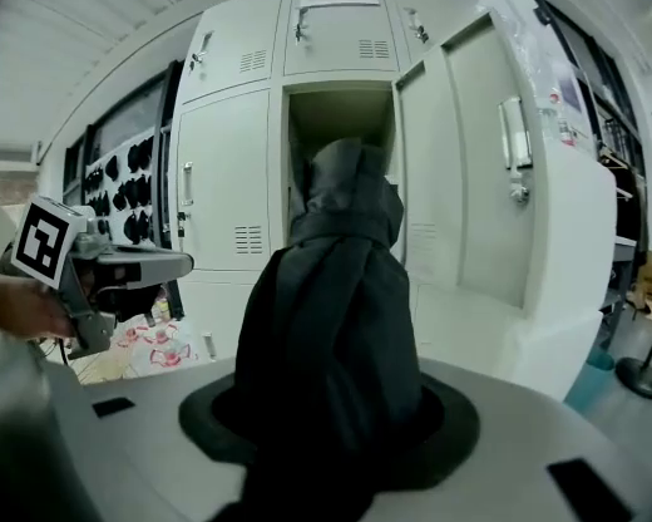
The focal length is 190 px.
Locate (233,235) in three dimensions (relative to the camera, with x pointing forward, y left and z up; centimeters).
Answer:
(40.6, 21.0, 5.8)

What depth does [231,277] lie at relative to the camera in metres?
0.429

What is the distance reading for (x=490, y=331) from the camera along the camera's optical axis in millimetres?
376

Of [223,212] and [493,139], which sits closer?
[493,139]

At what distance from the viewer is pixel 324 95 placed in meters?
0.372

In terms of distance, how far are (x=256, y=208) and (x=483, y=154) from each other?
0.412 m

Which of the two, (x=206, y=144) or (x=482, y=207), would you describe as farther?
(x=206, y=144)

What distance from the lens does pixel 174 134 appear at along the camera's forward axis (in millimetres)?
369

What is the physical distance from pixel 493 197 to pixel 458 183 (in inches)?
2.35

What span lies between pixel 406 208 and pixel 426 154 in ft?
0.372

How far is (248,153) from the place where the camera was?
365mm

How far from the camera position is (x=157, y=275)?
161 mm

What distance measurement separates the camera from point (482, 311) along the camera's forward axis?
0.371 metres

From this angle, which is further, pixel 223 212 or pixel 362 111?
pixel 362 111

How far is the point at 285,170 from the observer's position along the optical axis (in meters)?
0.378

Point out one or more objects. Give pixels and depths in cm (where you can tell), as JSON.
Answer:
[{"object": "open locker", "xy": [337, 123], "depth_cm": 53.7}, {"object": "umbrella", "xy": [332, 305]}]

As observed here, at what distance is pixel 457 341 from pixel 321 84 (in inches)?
26.92

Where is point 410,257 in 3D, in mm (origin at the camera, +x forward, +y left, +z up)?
(360, -170, 6)
